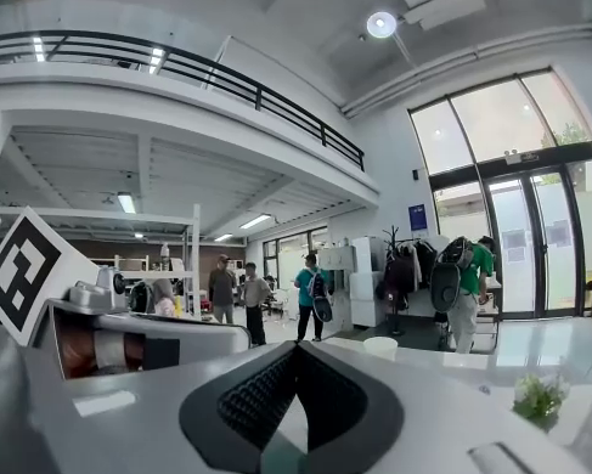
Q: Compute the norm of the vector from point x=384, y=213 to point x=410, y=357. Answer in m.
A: roughly 3.28 m
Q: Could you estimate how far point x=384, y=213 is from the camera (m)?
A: roughly 3.46 m
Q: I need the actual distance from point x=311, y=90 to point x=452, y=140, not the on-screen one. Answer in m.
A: roughly 2.95 m
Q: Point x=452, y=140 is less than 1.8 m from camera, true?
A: no
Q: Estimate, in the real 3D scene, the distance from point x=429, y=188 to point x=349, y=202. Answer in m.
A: roughly 1.68 m
